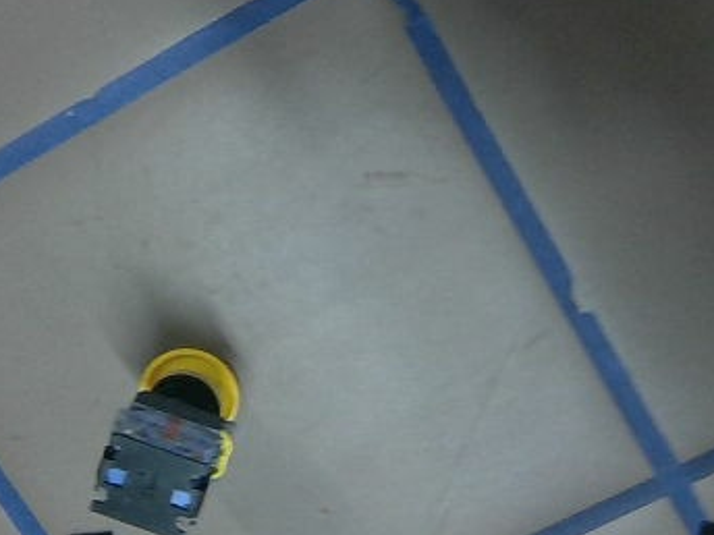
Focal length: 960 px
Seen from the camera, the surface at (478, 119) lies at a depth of 33.9 cm.
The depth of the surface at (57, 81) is 33.9 cm.
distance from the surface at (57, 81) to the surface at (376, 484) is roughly 19.3 cm
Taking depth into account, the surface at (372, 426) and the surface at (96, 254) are 12.3 cm apart.
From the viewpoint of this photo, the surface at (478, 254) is 35.2 cm away.
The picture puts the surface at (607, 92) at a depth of 33.5 cm.
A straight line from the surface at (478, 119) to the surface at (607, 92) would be 4.6 cm long.
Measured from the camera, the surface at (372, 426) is 37.1 cm away.
